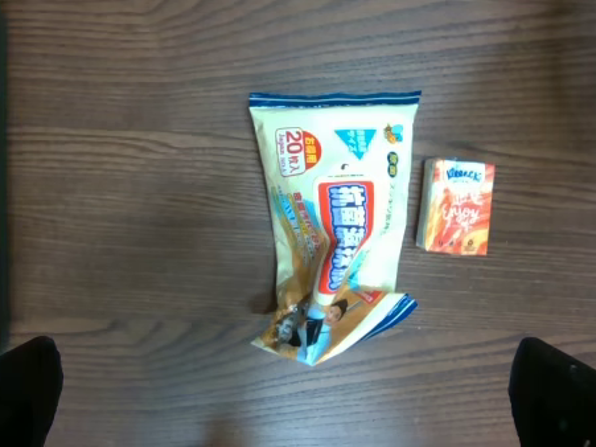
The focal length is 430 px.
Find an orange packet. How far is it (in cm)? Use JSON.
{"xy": [453, 228], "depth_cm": 34.0}
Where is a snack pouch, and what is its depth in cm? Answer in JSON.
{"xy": [333, 138], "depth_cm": 32.8}
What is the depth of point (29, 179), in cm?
35.8
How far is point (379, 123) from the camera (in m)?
0.335
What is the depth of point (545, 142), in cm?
36.6
